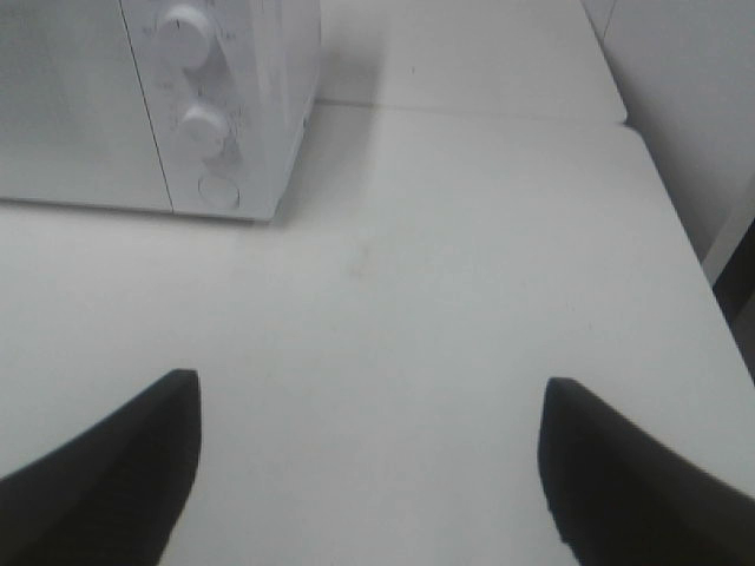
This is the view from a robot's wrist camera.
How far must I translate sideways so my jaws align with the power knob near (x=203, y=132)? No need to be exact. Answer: 5 in left.
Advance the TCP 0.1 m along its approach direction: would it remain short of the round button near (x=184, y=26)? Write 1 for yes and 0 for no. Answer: 1
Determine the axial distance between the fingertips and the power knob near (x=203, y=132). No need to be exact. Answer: 15 in.
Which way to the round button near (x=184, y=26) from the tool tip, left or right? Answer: Left.
